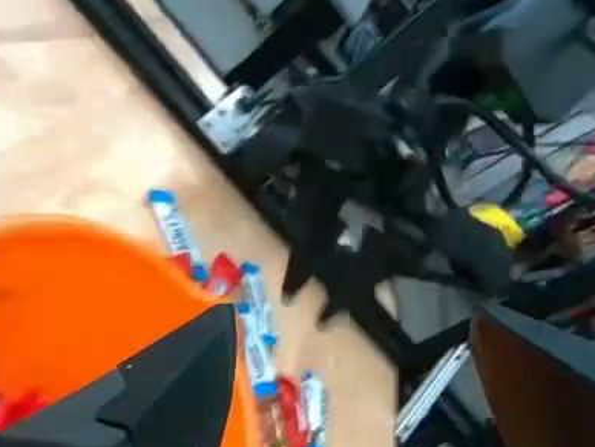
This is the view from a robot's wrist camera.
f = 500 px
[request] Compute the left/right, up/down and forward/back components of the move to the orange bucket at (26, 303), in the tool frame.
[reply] Left by 146 millimetres, then down by 54 millimetres, then forward by 119 millimetres
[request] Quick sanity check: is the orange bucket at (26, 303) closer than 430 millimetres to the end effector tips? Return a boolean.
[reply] True
